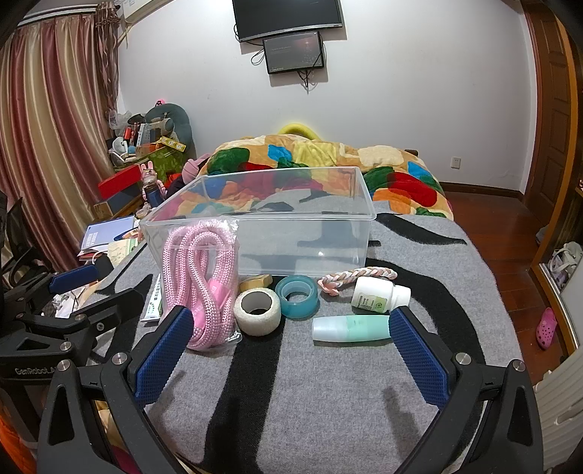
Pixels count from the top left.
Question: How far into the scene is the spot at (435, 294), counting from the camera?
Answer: approximately 190 millimetres

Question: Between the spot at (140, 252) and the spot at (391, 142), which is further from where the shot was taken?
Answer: the spot at (391, 142)

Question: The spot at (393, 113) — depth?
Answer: approximately 1429 millimetres

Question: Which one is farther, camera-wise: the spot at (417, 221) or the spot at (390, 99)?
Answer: the spot at (390, 99)

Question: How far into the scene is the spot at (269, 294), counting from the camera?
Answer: approximately 194 millimetres

